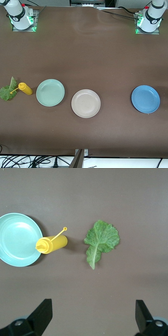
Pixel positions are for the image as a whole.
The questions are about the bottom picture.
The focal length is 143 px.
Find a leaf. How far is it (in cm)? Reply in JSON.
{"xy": [100, 241], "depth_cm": 51.0}
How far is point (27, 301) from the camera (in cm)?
58.7
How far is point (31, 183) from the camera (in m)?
0.507
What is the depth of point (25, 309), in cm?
59.3
